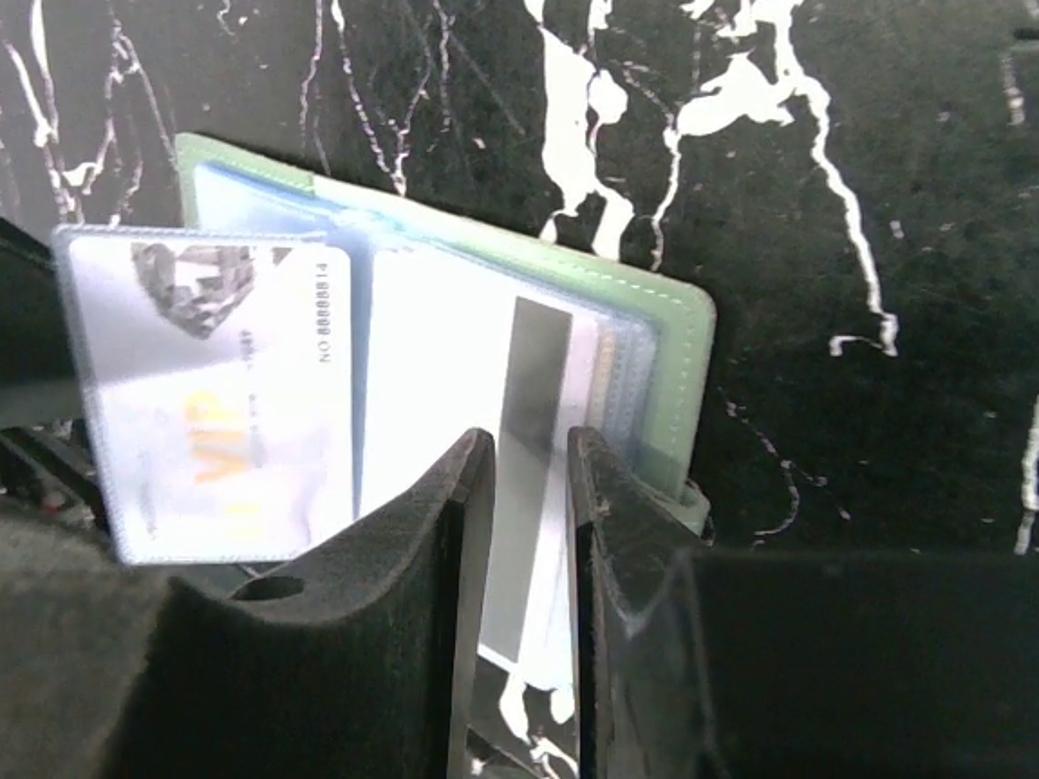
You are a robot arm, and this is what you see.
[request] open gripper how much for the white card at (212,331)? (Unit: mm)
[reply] 56 mm
